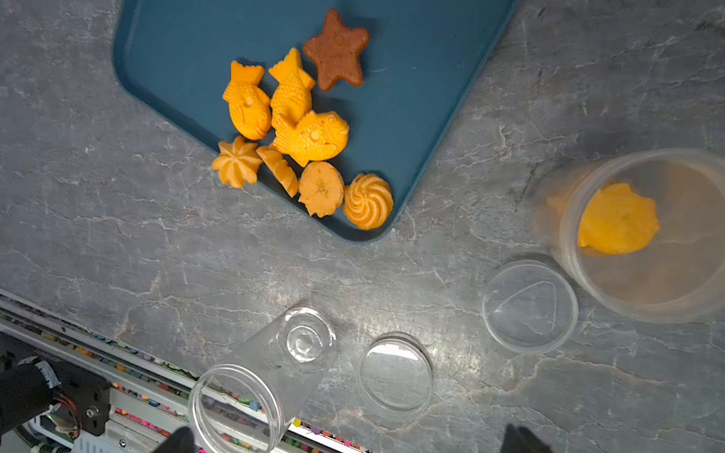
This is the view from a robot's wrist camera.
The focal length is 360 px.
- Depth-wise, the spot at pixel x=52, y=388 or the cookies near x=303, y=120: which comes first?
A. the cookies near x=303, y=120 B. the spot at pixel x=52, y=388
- A.
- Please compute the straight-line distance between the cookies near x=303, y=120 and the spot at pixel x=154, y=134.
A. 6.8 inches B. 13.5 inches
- A.
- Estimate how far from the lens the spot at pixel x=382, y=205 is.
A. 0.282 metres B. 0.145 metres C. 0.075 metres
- A.
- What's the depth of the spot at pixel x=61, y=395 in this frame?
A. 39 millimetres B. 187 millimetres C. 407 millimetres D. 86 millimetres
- C.
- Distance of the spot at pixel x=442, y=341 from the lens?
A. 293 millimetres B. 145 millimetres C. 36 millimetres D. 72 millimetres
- A.
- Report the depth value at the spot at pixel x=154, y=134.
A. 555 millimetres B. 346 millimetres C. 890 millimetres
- B.
